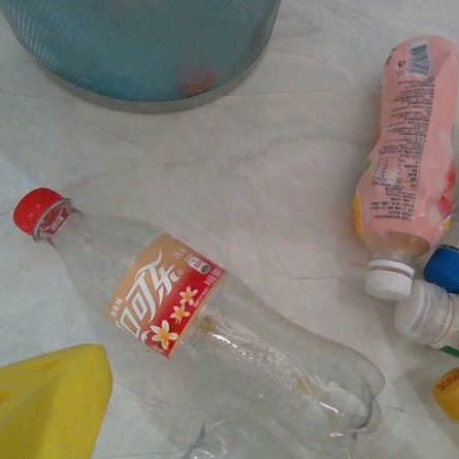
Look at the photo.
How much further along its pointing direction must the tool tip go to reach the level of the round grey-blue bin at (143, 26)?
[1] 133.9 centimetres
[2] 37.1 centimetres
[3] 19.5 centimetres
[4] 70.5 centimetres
3
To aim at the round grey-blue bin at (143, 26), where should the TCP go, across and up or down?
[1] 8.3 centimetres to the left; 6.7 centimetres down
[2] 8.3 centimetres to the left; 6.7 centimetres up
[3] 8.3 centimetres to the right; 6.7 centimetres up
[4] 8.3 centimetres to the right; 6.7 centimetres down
2
